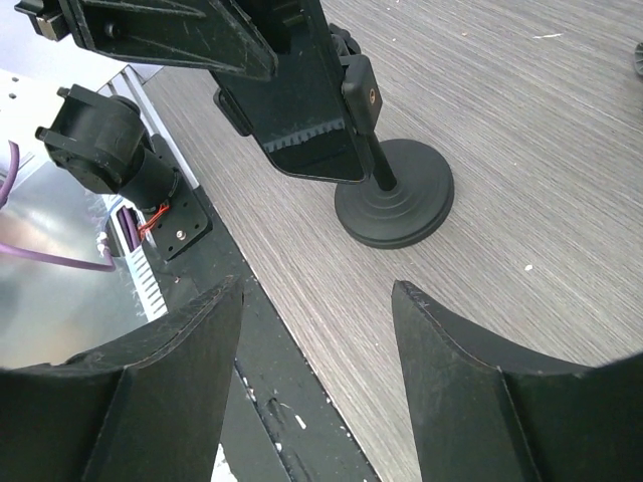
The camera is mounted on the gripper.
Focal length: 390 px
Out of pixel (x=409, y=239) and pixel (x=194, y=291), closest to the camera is pixel (x=409, y=239).
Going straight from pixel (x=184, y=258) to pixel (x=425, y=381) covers 0.389 m.
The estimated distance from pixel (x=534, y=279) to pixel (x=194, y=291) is 0.323 m.
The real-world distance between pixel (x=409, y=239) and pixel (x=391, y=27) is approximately 0.280 m.
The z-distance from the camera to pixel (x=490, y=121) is 0.367 m.
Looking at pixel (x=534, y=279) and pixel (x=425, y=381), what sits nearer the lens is pixel (x=425, y=381).
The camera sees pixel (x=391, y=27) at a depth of 0.463 m.
